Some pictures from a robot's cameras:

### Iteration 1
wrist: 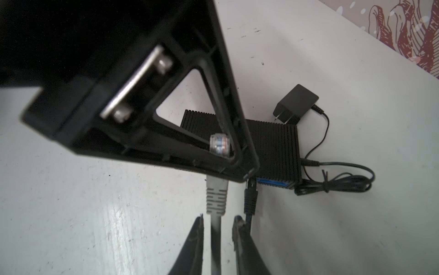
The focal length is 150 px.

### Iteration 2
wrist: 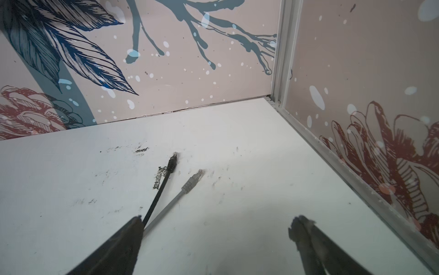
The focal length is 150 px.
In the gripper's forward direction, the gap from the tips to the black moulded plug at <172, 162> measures 6.6 in.
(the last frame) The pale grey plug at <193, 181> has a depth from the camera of 9.7 in.
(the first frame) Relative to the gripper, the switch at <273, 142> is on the right.
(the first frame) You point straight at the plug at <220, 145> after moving 0.1 in right and 1.8 in up.
